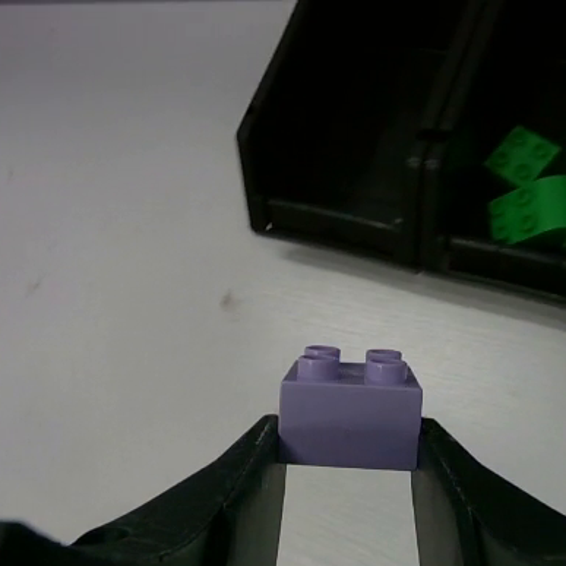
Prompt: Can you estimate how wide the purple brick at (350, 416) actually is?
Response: approx. 3.1 centimeters

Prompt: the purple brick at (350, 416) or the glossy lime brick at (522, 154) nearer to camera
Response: the purple brick

